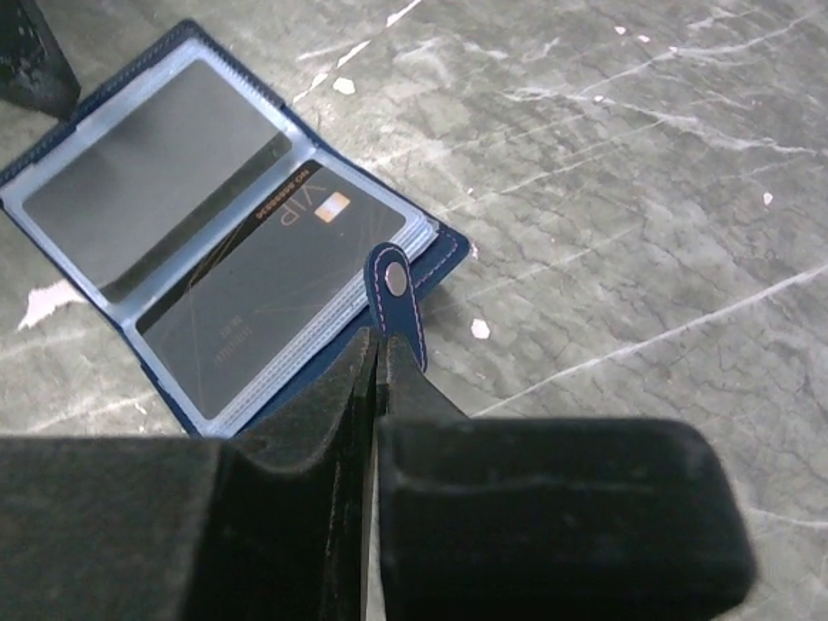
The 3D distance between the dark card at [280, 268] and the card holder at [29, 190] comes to one hundred three millimetres.
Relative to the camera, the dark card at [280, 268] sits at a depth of one hundred ninety-two millimetres.
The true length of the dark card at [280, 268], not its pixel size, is eighty-nine millimetres.
